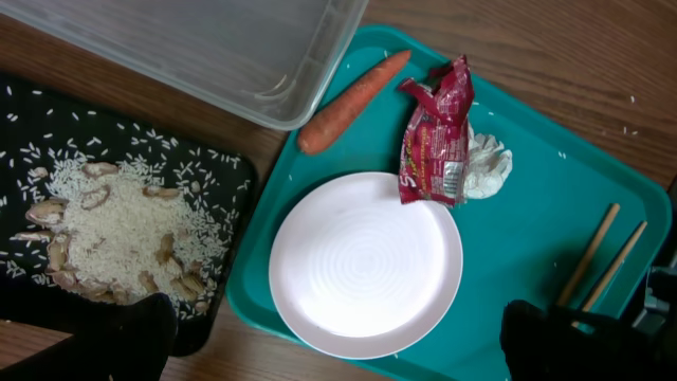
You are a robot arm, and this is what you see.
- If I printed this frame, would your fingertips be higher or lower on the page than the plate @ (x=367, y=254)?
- lower
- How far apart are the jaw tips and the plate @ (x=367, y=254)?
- 24.4 cm
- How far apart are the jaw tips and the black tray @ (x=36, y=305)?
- 33.6 cm
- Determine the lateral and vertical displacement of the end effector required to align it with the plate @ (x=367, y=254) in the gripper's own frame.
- 2.8 cm to the right, 13.1 cm down
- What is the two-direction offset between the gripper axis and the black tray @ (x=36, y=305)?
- 26.3 cm to the left, 14.7 cm down
